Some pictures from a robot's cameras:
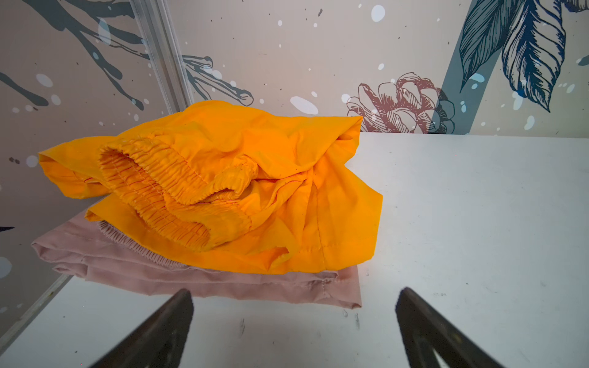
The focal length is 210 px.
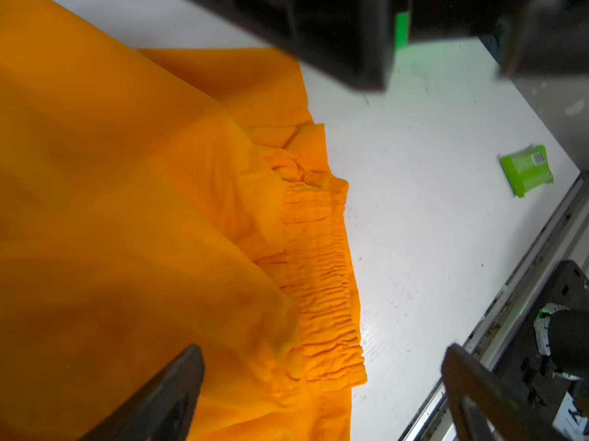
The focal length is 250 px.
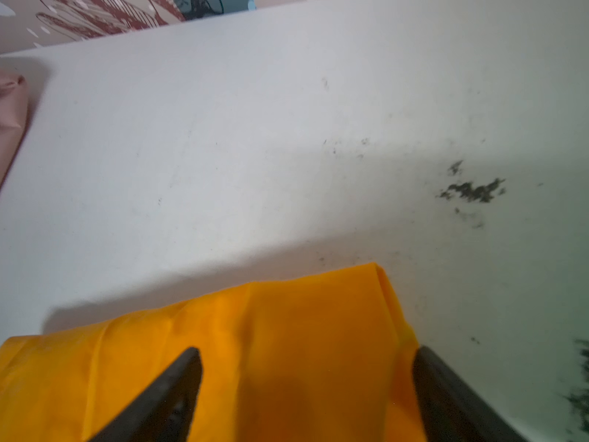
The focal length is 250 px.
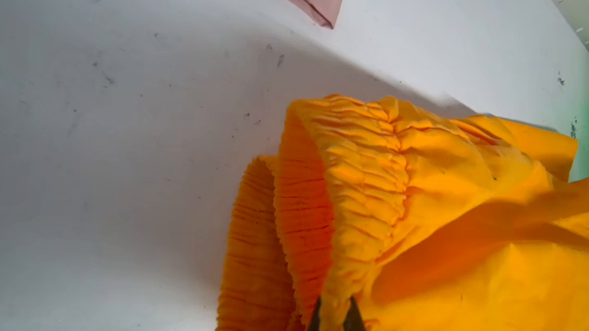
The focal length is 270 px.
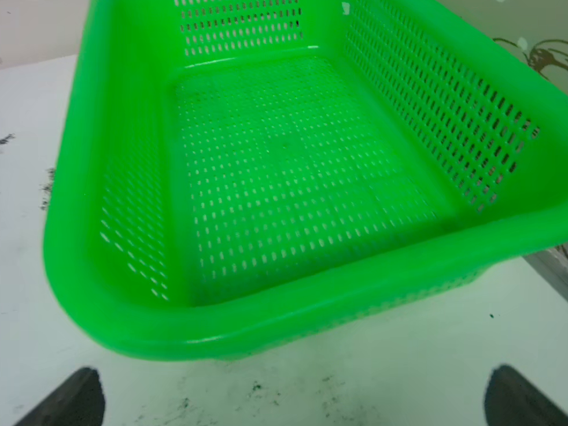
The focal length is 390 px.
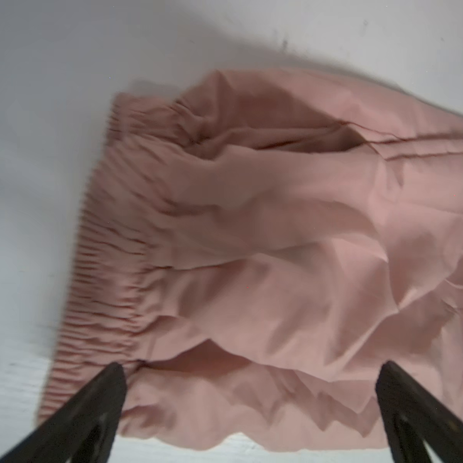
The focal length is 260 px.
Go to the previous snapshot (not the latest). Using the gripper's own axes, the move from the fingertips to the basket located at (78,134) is 109 mm to the left, 10 mm up and 123 mm forward.
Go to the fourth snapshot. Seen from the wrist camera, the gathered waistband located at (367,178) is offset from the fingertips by 16 mm to the right.
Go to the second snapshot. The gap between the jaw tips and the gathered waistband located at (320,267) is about 84 mm.
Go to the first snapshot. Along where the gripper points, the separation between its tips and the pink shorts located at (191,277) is 86 mm.
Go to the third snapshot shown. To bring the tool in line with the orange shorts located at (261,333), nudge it left.
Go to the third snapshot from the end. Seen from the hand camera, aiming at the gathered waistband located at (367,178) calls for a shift up.
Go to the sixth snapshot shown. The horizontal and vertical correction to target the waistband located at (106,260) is 80 mm to the left and 5 mm up.
